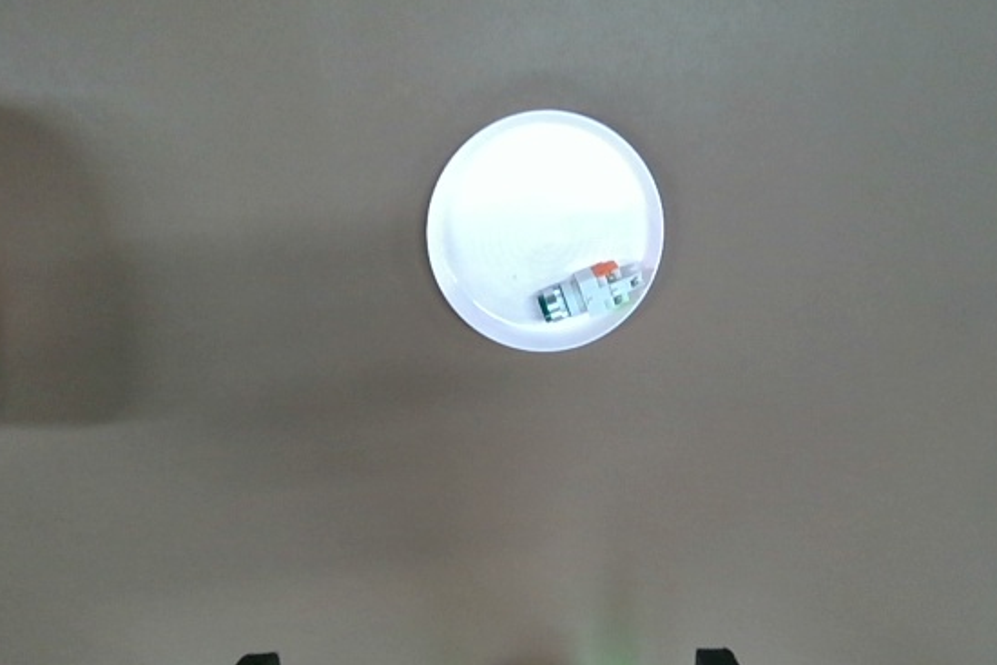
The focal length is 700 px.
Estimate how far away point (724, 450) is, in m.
0.643
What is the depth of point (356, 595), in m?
0.684
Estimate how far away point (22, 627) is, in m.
0.680
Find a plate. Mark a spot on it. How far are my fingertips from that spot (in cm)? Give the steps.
Where the fingertips would meet: at (488, 664), depth ≈ 16.4 cm
Plate: at (544, 196), depth ≈ 54.8 cm
Ahead = object depth − fingertip depth = 54.8 − 16.4 = 38.4 cm
Right of the fingertips ≈ 1.8 cm
Down from the fingertips ≈ -22.6 cm
Distance = √(ahead² + right² + down²) = √(38.4² + 1.8² + (-22.6)²) = 44.6 cm
